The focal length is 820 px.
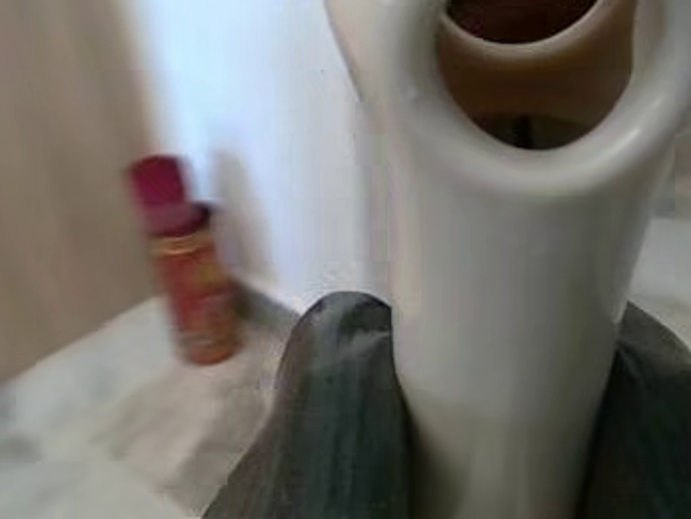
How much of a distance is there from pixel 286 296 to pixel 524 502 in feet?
3.607

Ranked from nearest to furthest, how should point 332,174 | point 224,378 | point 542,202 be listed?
point 542,202 < point 332,174 < point 224,378

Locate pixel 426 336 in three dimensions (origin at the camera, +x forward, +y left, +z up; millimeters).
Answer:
(70, -7, -7)

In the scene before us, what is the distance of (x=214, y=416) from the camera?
1113 mm

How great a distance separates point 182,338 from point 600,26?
115.4 cm

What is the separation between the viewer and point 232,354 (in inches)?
47.83

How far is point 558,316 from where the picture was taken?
0.065 metres

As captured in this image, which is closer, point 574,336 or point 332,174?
point 574,336

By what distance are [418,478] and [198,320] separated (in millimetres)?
1094

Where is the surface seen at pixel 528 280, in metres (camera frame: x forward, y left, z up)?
(0.062, -0.014, -0.002)

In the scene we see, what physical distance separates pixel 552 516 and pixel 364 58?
5.1 cm

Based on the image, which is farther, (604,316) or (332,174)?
(332,174)

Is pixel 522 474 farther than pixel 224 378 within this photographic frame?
No

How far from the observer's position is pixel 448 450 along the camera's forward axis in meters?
0.076

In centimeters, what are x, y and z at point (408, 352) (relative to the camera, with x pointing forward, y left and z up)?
(7.4, -0.6, -0.8)

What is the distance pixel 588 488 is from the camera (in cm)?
8.2

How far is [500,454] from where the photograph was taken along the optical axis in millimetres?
74

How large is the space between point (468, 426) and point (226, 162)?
1.072 m

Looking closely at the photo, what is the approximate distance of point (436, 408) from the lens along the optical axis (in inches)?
2.89

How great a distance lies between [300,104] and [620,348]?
88.4 cm

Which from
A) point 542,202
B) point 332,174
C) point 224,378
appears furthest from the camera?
point 224,378

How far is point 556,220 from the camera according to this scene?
2.34 inches

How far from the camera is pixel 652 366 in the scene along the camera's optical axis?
78 mm
